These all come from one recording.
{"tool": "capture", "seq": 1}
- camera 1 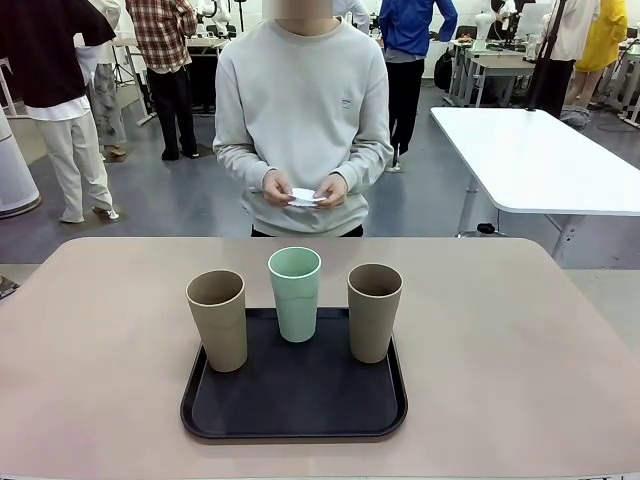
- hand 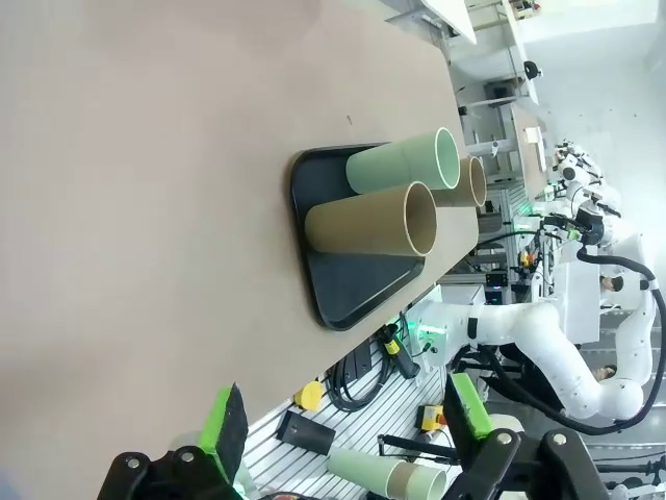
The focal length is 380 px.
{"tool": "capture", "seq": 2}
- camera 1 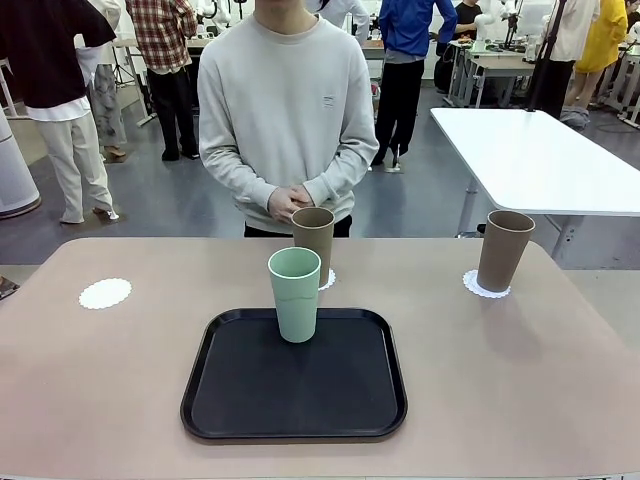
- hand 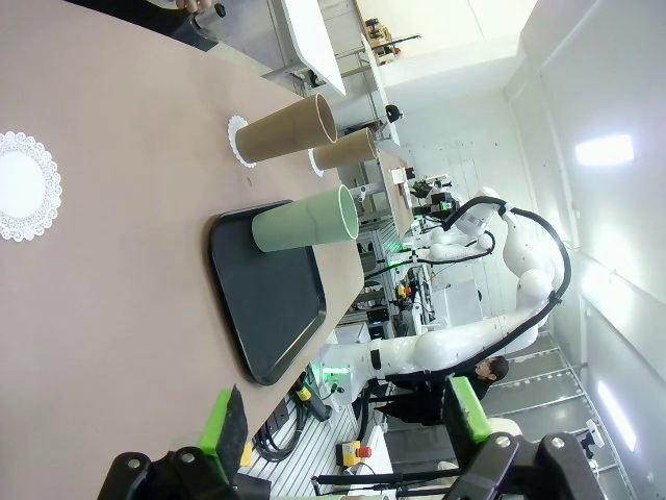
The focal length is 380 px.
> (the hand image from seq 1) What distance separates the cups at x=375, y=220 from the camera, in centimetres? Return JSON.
{"result_cm": 41.8}
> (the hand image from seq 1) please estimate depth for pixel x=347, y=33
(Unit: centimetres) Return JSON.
{"result_cm": 60.3}
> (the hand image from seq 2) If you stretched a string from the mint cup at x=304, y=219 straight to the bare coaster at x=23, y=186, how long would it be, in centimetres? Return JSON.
{"result_cm": 38.9}
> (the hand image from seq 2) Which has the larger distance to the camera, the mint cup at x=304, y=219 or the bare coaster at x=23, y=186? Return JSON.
{"result": "mint cup"}
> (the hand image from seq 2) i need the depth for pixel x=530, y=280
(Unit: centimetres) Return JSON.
{"result_cm": 94.0}
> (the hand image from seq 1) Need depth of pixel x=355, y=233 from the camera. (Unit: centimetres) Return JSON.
{"result_cm": 44.4}
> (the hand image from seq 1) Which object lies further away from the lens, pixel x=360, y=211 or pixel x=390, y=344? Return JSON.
{"result": "pixel x=390, y=344"}
